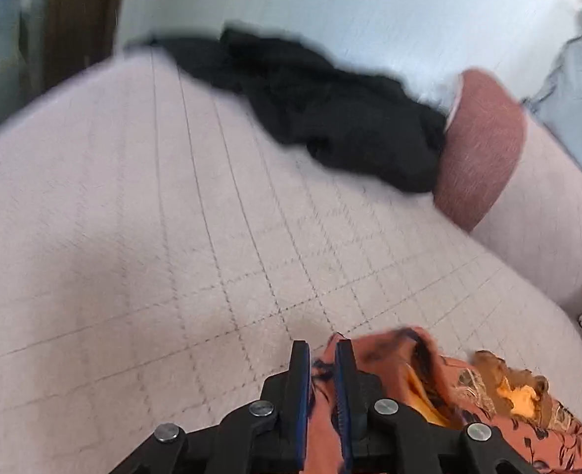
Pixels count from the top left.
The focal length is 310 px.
How far from the camera would you say the surface at (x=176, y=199) is, in centimetres?
Answer:
23.1 centimeters
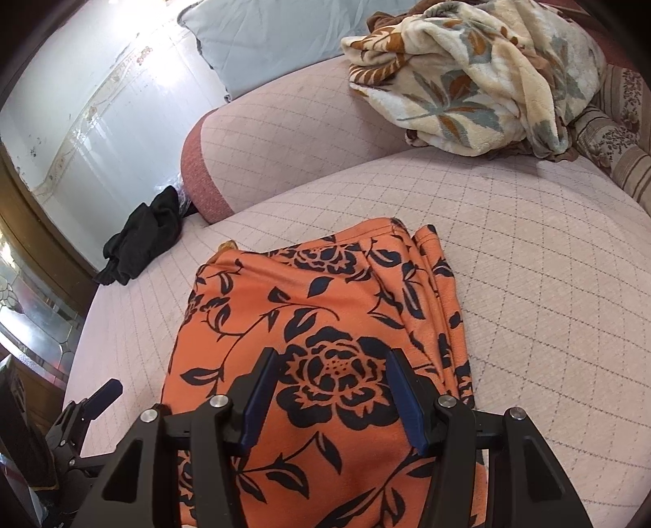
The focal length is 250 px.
How far from the camera would you say the surface at (x=147, y=283) is, in centimetres?
Answer:
42.7 centimeters
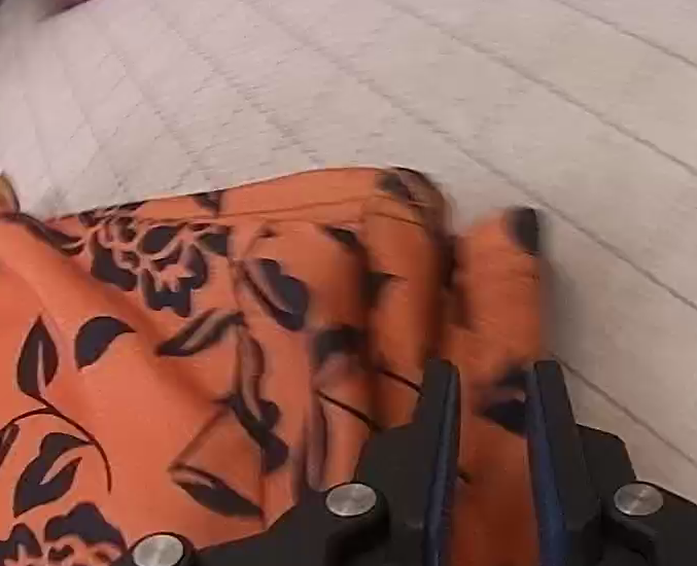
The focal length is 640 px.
How far from the camera would you say the surface at (x=673, y=272) is, in centimetres?
Answer:
14.8 centimeters
